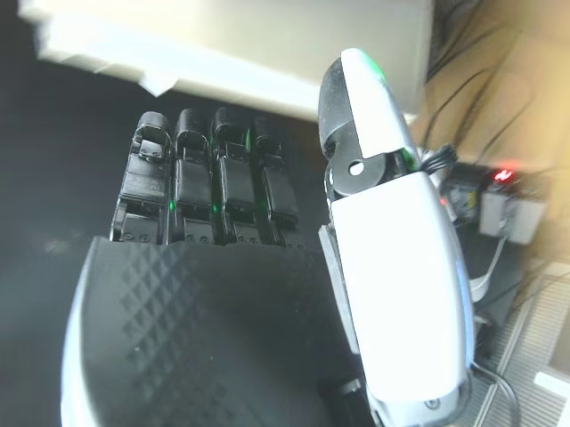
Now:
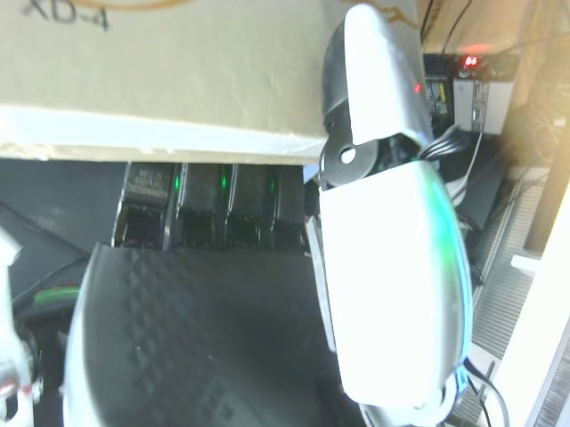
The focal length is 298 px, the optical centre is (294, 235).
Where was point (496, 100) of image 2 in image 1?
[526, 215]
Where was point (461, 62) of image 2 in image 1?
[492, 175]
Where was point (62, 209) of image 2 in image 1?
[75, 263]
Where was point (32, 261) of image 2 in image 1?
[32, 312]
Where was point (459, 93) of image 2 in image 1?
[487, 204]
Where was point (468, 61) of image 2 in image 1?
[500, 176]
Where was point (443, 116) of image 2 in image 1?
[470, 219]
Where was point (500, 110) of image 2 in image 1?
[530, 225]
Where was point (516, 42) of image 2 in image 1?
[551, 165]
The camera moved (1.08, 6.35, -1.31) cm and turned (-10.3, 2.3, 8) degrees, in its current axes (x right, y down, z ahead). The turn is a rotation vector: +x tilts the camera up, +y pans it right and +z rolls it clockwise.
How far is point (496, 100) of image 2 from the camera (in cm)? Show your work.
Match in image 1: (526, 215)
Lens distortion: too large to triangulate
Depth ≈ 52.0 cm
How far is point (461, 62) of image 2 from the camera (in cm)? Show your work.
Match in image 1: (492, 175)
Lens distortion: too large to triangulate
Depth ≈ 50.5 cm
